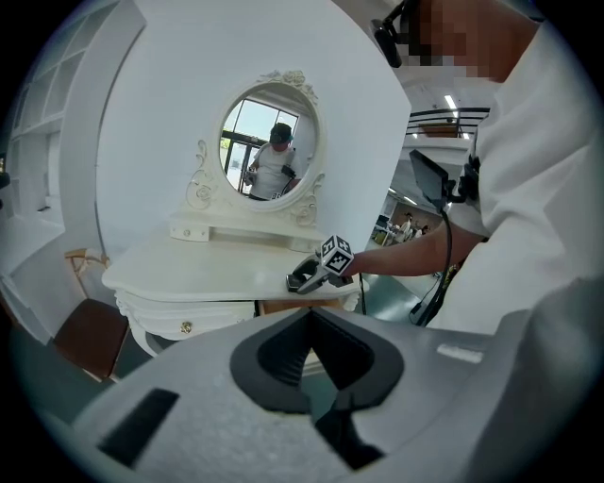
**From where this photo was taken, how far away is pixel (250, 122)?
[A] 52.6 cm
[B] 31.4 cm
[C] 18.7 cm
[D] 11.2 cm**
A

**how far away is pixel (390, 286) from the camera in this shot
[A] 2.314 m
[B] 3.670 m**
A

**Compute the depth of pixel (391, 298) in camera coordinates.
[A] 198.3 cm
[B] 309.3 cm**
A

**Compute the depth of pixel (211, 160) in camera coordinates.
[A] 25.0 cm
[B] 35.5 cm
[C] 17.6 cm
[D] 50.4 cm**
D

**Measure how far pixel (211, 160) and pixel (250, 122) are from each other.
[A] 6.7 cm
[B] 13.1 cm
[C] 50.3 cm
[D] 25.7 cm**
D

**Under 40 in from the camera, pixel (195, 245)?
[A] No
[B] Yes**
B

